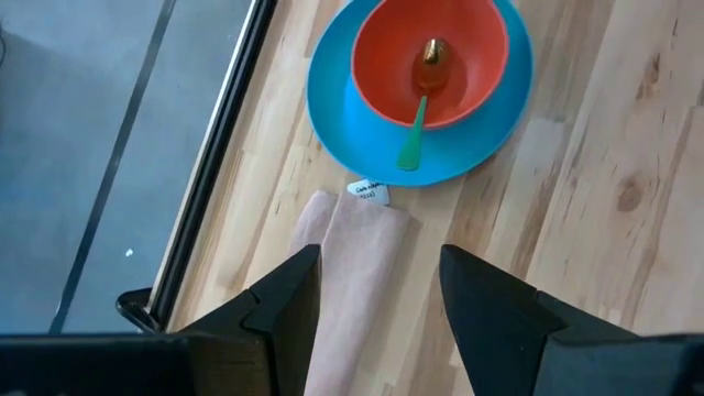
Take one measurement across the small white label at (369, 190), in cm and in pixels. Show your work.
Physical size ≈ 4.9 cm
Edge pixels: (350, 184), (388, 197)
Size in the image = √((388 − 350)² + (197 − 184)²) = 40 px
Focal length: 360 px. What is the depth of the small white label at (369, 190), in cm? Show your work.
Depth = focal length × physical size ÷ size in the image = 360 × 4.9 ÷ 40 = 44.1 cm
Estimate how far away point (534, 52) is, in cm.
39.1
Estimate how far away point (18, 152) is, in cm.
205.5
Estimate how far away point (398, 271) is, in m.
0.41
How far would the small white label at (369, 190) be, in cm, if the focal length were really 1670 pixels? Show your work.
Depth = focal length × physical size ÷ size in the image = 1670 × 4.9 ÷ 40 = 204.6 cm
